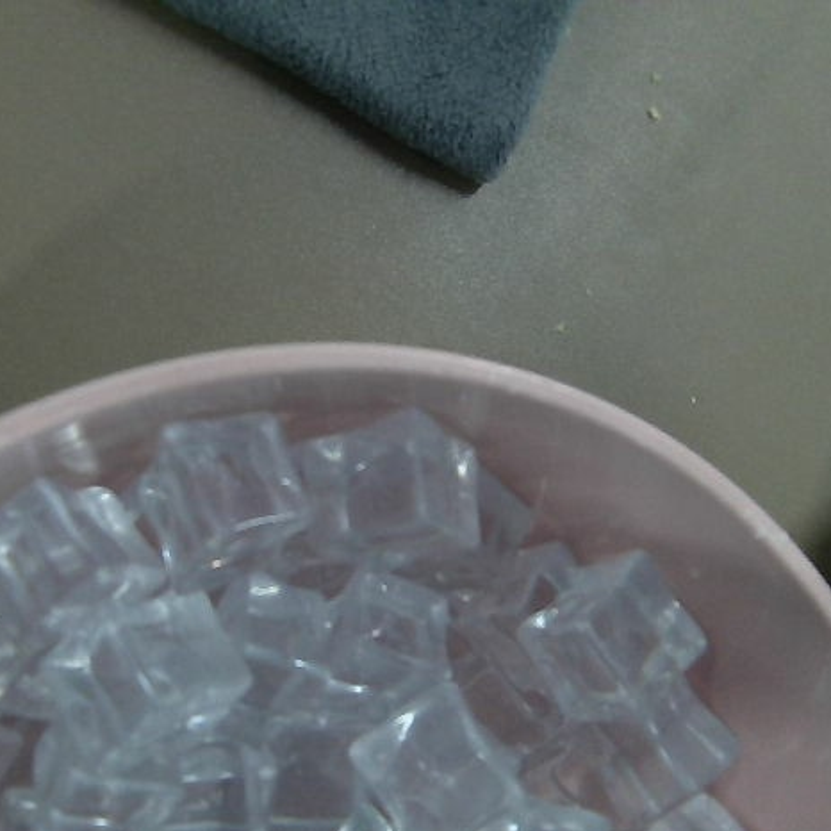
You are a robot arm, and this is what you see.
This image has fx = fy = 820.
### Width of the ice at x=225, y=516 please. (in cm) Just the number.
3.0

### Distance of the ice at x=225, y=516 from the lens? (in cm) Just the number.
16.0

